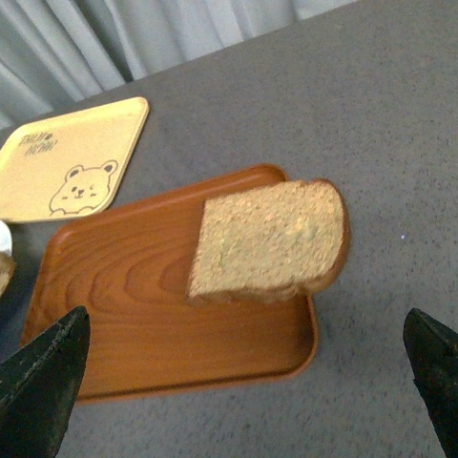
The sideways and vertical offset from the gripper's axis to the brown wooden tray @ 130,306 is 9.5 cm left and 18.5 cm down.
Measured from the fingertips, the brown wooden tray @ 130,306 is 30.1 cm away.
